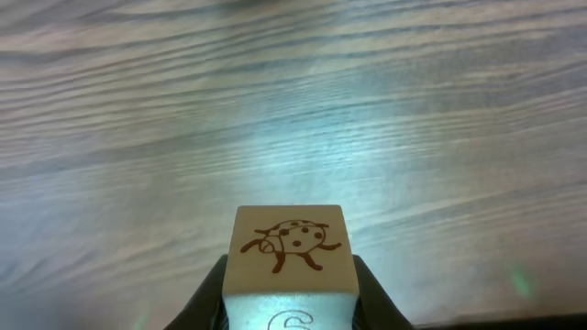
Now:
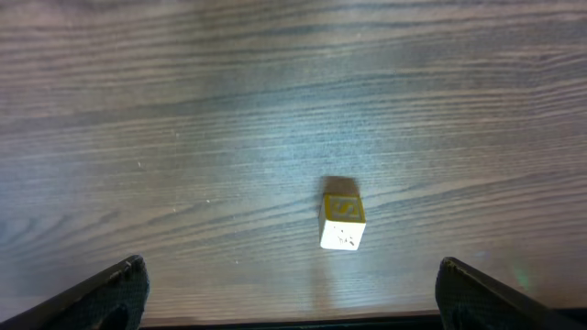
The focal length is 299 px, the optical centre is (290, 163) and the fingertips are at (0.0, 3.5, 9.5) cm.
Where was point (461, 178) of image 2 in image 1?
[440, 198]
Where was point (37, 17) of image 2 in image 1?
out of view
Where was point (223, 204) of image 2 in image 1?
[198, 238]
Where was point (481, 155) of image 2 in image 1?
[458, 175]
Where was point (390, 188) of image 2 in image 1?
[367, 212]
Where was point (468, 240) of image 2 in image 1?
[456, 257]
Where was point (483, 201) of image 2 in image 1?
[466, 218]
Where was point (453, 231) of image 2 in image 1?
[439, 249]
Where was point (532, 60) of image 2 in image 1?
[500, 80]
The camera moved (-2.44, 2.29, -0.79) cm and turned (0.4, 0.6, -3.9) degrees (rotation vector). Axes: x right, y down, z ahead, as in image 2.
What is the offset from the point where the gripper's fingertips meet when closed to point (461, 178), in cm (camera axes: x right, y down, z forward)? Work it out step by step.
In image 1: (440, 198)
Lens distortion: small
Without the rotation = (440, 198) rotated by (-0.4, -0.6, 3.9) degrees = (433, 210)
Shift in y = 210 - 178 = 32 px
Pixels from centre = 210 - 163 = 47 px
Depth = (focal length * move down - pixels from centre * move ahead) / shift = (299 * 2.29 - 47 * (-0.79)) / 32 = (684.71 - (-37.13)) / 32 = 721.84 / 32 = 22.6 cm
Right of the camera ~ 13.1 cm
Down from the camera ~ 1.1 cm
From the fingertips = (right, down, depth) - fingertips = (13.1, 1.1, 22.6) - (0.0, 3.5, 9.5) = (13.1, -2.4, 13.1) cm
Between the fingers? no
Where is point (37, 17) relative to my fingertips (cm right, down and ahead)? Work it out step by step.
In image 1: out of view, so can't triangulate
Estimated depth ~ 16.4 cm
Right of the camera ~ -14.1 cm
Down from the camera ~ -8.1 cm
From the fingertips = (right, down, depth) - fingertips = (-14.1, -8.1, 16.4) - (0.0, 3.5, 9.5) = (-14.1, -11.6, 6.9) cm
Between the fingers? no
